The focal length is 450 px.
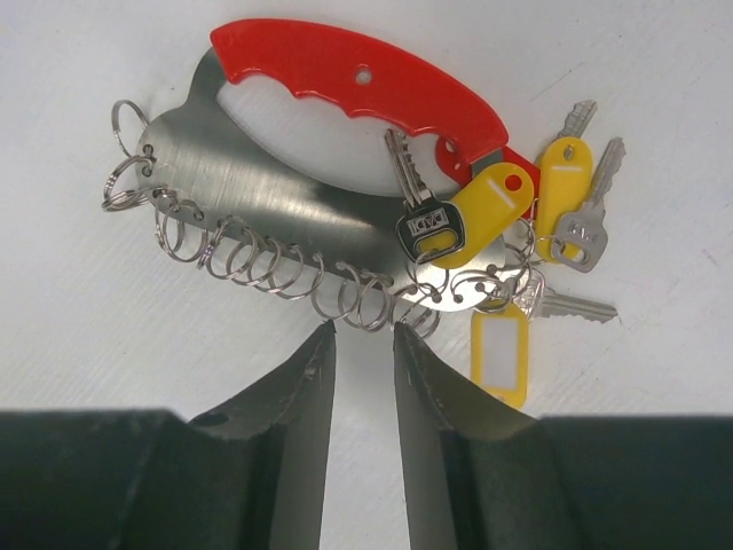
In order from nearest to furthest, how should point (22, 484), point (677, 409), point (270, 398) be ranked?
point (22, 484) → point (270, 398) → point (677, 409)

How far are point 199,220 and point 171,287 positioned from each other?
0.03 meters

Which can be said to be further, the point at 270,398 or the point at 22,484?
the point at 270,398

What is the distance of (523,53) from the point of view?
0.557 feet

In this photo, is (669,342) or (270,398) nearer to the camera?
(270,398)

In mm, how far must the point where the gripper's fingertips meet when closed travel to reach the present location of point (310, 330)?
42

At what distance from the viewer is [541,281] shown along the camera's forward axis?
183 mm

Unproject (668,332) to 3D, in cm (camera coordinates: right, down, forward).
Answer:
(12.7, 2.2, 18.7)

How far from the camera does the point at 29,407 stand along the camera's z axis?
19.0cm

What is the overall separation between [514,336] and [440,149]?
82 mm

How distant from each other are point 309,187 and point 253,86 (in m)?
0.04

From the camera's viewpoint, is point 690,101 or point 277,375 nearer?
point 277,375

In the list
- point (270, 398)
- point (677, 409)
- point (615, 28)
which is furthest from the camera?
point (677, 409)

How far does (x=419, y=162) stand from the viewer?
0.17m

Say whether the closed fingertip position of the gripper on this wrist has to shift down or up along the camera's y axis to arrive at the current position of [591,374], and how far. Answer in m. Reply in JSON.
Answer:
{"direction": "down", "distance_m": 0.022}

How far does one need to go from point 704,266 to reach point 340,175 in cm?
15.5

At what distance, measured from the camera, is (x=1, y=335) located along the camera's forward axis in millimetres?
185

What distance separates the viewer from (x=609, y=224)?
0.18 metres

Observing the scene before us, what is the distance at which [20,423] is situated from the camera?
0.03 meters

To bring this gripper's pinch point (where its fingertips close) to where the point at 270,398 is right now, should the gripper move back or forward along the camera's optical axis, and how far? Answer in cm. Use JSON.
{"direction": "back", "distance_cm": 6.4}

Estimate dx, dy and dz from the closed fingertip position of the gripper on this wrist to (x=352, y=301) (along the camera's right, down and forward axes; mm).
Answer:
(-5, -9, 33)

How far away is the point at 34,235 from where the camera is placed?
17.9 cm

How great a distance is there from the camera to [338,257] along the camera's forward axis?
179 millimetres

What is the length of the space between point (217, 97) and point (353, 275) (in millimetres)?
86

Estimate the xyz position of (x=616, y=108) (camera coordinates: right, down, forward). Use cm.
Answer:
(9.7, -6.8, 17.3)

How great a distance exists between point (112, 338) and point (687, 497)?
20.2 centimetres

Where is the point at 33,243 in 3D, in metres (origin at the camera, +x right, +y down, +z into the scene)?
(-0.136, -0.015, 0.180)
